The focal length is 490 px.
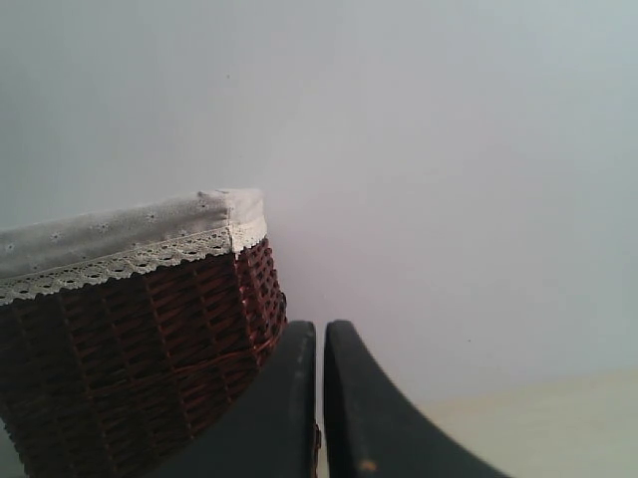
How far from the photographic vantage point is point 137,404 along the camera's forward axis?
1.604ft

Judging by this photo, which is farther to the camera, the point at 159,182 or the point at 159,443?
the point at 159,182

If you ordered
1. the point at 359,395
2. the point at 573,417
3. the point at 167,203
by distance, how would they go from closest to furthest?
the point at 359,395 < the point at 167,203 < the point at 573,417

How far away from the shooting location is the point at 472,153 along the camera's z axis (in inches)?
25.41

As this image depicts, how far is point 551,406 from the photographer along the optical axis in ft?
2.031

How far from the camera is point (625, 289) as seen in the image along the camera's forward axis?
2.161ft

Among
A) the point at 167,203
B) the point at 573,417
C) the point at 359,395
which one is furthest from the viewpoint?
the point at 573,417

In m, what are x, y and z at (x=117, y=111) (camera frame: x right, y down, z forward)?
(-0.266, -0.145, 0.660)

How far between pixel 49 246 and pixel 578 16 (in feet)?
2.161

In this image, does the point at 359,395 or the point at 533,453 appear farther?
the point at 533,453

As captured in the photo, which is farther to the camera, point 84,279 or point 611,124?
point 611,124

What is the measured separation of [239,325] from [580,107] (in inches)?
19.75

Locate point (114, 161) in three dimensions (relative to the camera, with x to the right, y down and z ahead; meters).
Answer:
(-0.274, -0.078, 0.669)

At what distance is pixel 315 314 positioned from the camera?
685mm

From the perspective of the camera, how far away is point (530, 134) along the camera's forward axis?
0.639 metres

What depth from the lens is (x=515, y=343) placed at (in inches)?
26.62

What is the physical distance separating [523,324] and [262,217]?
1.252 feet

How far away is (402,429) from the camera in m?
0.072

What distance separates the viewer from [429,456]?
0.065 m

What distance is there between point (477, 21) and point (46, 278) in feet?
1.876

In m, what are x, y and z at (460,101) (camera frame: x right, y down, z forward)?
(0.185, -0.153, 0.637)

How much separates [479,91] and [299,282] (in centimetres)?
34.7

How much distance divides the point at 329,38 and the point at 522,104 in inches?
10.31
